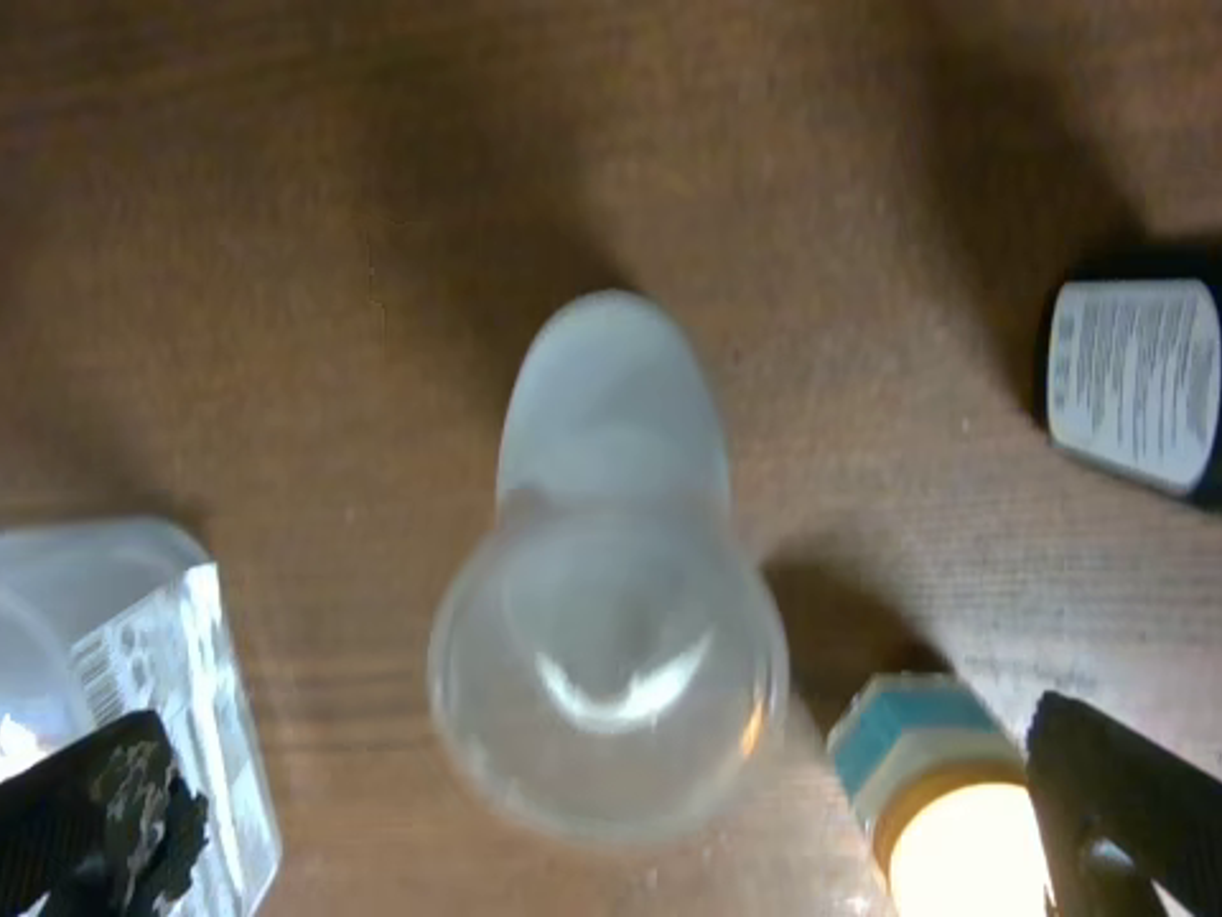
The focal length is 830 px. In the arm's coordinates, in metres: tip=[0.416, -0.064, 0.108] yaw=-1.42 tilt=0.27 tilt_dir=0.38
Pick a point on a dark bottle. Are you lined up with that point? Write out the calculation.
Dark bottle: pixel (1213, 368)
Going straight down, the gripper lands at: (599, 516)
Gap right in the image ≈ 0.102 m
Gap up in the image ≈ 0.042 m
Image right, in the arm's axes = (cos(yaw), sin(yaw)) = (cos(-1.42), sin(-1.42)) = (0.150, -0.989)
Image up, in the arm's axes = (-sin(yaw), cos(yaw)) = (0.989, 0.150)
Move = gap right × image right + gap up × image up = 0.102 × (0.150, -0.989) + 0.042 × (0.989, 0.150) = (0.057, -0.095) m
New position = tip + move = (0.416, -0.064) + (0.057, -0.095) = (0.473, -0.159) m
Length of the move = √(0.057² + (-0.095)²) = 0.111 m
Lined up (within 0.02 m)? 0.111 ≥ 0.02, so no
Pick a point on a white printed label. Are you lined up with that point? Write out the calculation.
White printed label: pixel (1139, 360)
Going straight down, the gripper lands at: (599, 516)
Gap right in the image ≈ 0.101 m
Gap up in the image ≈ 0.042 m
Image right, in the arm's axes = (cos(yaw), sin(yaw)) = (cos(-1.42), sin(-1.42)) = (0.150, -0.989)
Image up, in the arm's axes = (-sin(yaw), cos(yaw)) = (0.989, 0.150)
Move = gap right × image right + gap up × image up = 0.101 × (0.150, -0.989) + 0.042 × (0.989, 0.150) = (0.057, -0.094) m
New position = tip + move = (0.416, -0.064) + (0.057, -0.094) = (0.473, -0.158) m
Length of the move = √(0.057² + (-0.094)²) = 0.110 m
Lined up (within 0.02 m)? 0.110 ≥ 0.02, so no
